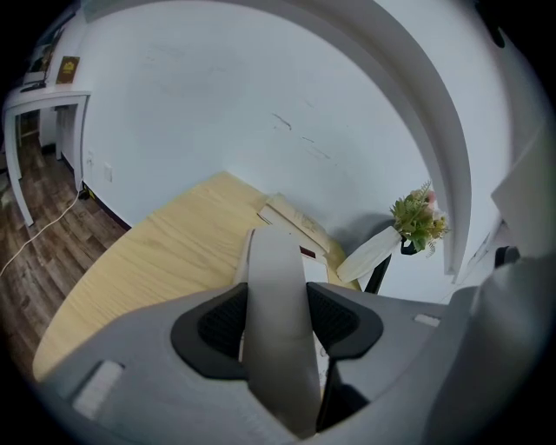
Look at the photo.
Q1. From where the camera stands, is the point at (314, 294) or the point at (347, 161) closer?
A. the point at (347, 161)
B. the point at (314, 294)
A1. B

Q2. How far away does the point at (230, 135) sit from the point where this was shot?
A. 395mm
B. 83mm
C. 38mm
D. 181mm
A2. A

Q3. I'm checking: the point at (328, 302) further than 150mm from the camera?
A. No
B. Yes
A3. A

